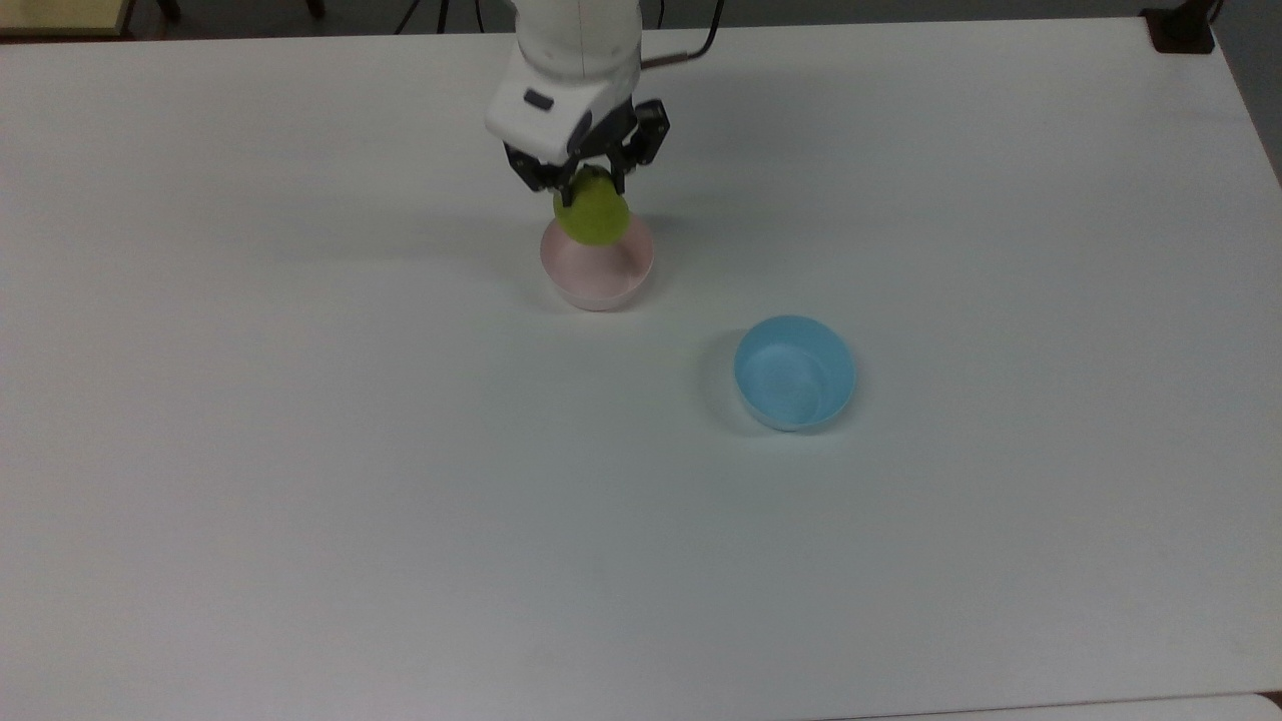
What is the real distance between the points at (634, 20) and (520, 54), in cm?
8.4
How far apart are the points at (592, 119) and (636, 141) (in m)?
0.161
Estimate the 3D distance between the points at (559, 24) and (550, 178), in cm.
23.0
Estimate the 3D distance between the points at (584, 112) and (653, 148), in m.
0.169
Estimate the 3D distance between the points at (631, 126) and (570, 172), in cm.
6.7
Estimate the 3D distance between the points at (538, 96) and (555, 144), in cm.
3.6
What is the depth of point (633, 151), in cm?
79.1
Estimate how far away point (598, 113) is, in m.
0.637
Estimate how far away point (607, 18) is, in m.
0.563
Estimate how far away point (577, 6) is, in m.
0.546
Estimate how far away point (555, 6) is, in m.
0.547
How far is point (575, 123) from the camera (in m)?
0.616
